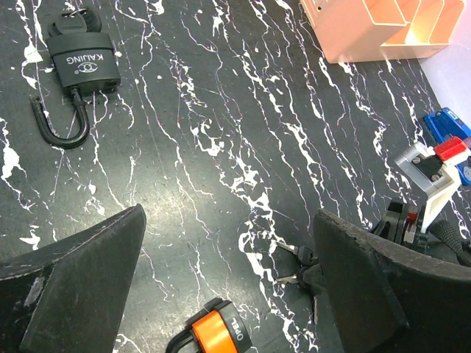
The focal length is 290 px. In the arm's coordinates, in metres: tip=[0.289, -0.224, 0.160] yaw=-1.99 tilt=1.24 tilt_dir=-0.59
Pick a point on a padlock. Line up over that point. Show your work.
Padlock: at (216, 329)
Spot straight below the gripper: (160, 243)
Error right in the picture ≈ 0.052 m
Error up in the picture ≈ -0.074 m
Picture right, in the arm's axes = (cos(yaw), sin(yaw)) = (cos(-1.99), sin(-1.99)) = (-0.407, -0.913)
Picture up, in the arm's axes = (-sin(yaw), cos(yaw)) = (0.913, -0.407)
Move = error right × picture right + error up × picture up = 0.052 × (-0.407, -0.913) + (-0.074) × (0.913, -0.407) = (-0.089, -0.017) m
Goal = tip + move = (0.289, -0.224) + (-0.089, -0.017) = (0.200, -0.241) m
Length of the move = √((-0.089)² + (-0.017)²) = 0.091 m
Lined up already (within 0.02 m)? 0.091 ≥ 0.02, so no
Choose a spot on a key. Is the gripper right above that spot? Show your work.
Key: at (305, 254)
Spot straight below the gripper: (160, 243)
Error right in the picture ≈ 0.168 m
Error up in the picture ≈ -0.004 m
Picture right, in the arm's axes = (cos(yaw), sin(yaw)) = (cos(-1.99), sin(-1.99)) = (-0.407, -0.913)
Picture up, in the arm's axes = (-sin(yaw), cos(yaw)) = (0.913, -0.407)
Move = error right × picture right + error up × picture up = 0.168 × (-0.407, -0.913) + (-0.004) × (0.913, -0.407) = (-0.072, -0.152) m
Goal = tip + move = (0.289, -0.224) + (-0.072, -0.152) = (0.217, -0.376) m
Length of the move = √((-0.072)² + (-0.152)²) = 0.168 m
Lined up (within 0.02 m)? 0.168 ≥ 0.02, so no
